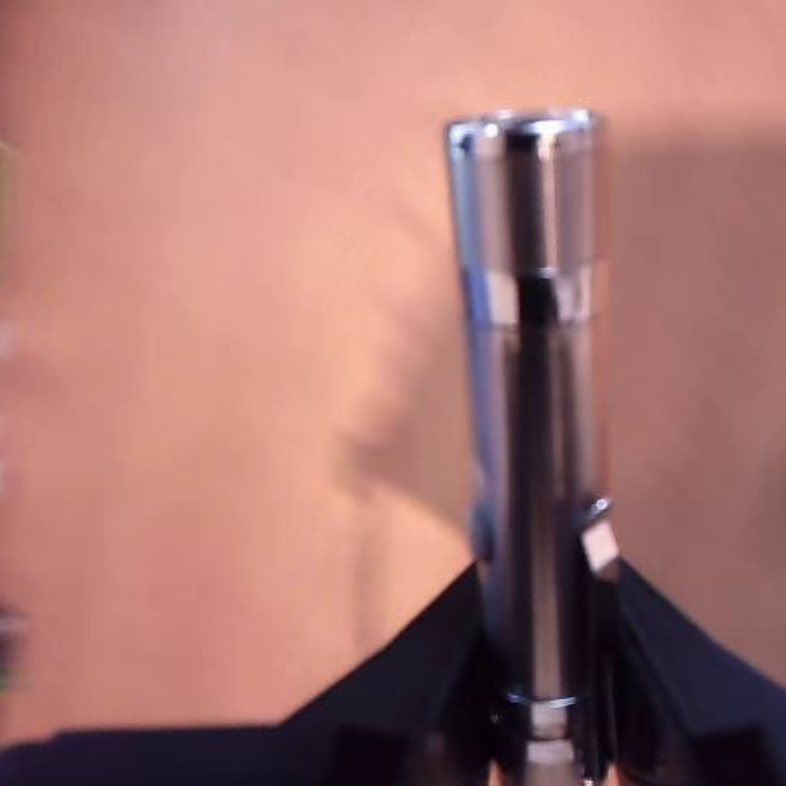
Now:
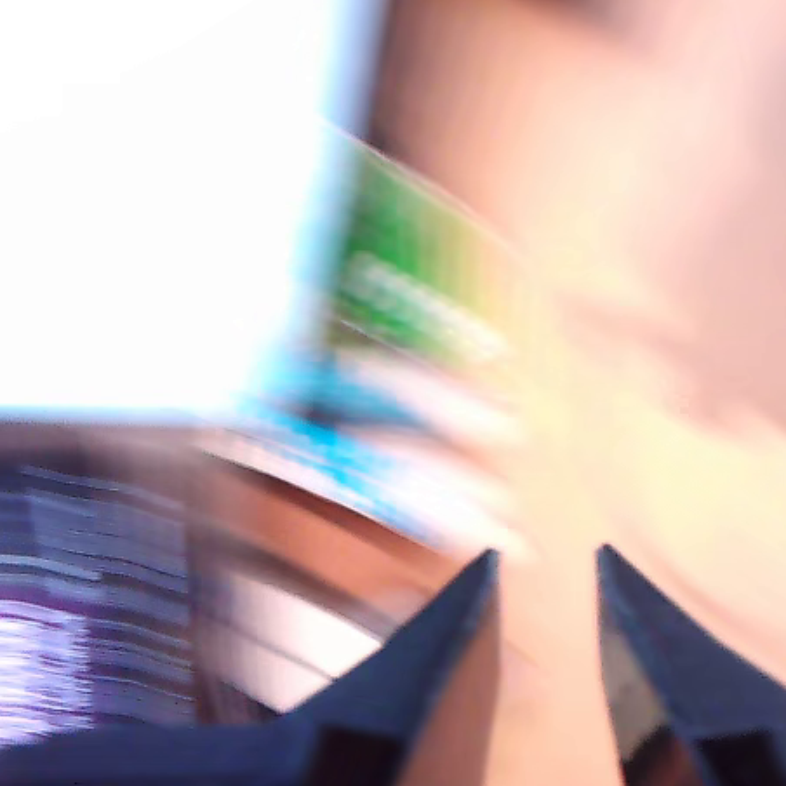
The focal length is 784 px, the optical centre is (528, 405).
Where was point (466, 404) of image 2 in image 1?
out of view
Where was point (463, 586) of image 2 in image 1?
on the gripper
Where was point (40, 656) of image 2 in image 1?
out of view
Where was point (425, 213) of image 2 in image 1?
out of view
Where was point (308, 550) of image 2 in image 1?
out of view
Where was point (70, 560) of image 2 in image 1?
out of view
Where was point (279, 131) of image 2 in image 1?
out of view
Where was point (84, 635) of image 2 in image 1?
out of view
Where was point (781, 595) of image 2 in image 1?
[222, 443]
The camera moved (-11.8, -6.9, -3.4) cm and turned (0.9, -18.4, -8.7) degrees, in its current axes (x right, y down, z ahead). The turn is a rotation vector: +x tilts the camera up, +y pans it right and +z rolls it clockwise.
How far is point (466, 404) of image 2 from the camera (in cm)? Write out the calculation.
In image 1: out of view, so can't triangulate
Estimated depth: about 41.2 cm
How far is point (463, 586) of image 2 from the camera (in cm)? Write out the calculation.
In image 1: it moves with the camera, so can't triangulate
Estimated depth: about 11.5 cm
